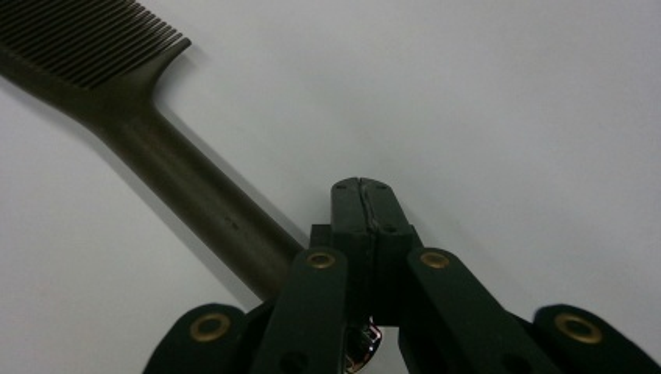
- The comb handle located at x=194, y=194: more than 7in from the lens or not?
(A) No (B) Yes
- (A) No
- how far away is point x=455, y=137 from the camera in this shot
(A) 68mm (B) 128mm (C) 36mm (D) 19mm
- (B) 128mm
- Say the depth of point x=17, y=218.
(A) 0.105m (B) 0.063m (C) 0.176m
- (A) 0.105m
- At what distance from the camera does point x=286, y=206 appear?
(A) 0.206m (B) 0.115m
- (B) 0.115m
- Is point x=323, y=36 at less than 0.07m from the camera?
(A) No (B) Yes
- (A) No
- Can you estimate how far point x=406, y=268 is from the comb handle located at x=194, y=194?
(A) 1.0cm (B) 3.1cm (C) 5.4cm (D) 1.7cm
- (C) 5.4cm
